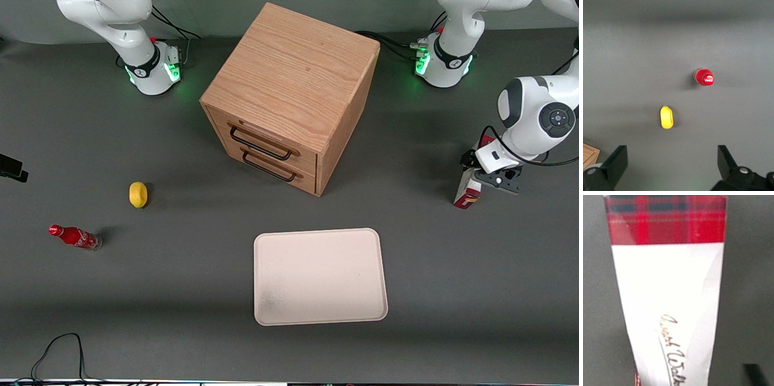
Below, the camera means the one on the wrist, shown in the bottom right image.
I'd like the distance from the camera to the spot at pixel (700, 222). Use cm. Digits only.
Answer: 10.8
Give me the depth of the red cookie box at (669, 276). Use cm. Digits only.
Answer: 11.0
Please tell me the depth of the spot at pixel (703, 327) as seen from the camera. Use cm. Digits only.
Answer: 11.7
